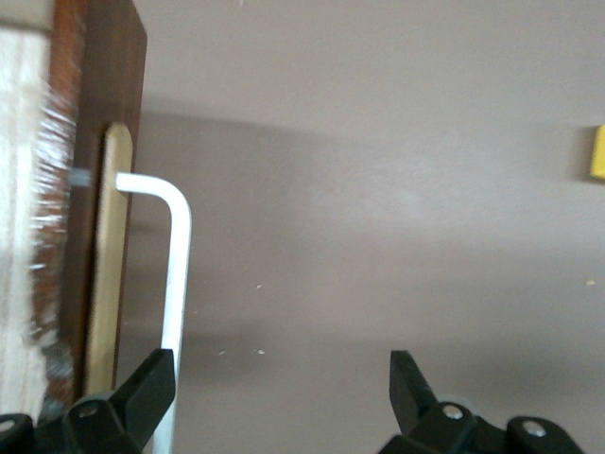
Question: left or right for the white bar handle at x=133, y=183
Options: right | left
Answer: left

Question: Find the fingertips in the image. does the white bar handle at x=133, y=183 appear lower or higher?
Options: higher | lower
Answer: higher

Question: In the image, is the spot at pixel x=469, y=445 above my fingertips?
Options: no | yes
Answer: no

